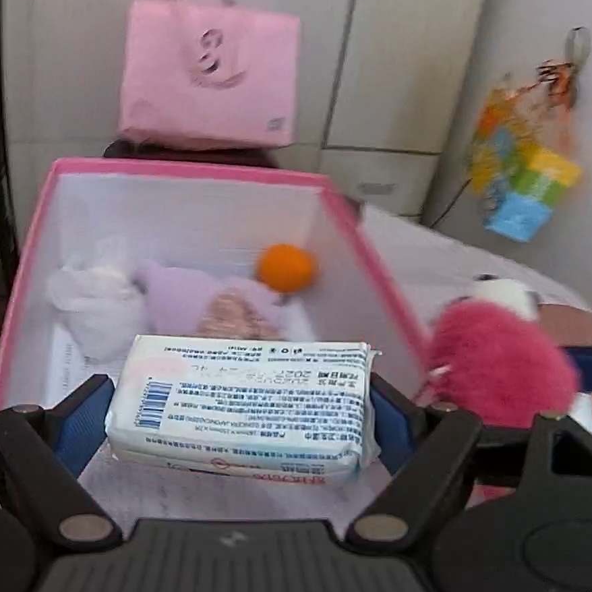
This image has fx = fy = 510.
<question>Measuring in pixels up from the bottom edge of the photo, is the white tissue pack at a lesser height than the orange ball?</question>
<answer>Yes</answer>
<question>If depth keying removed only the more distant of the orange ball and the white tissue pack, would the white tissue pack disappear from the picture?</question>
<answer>No</answer>
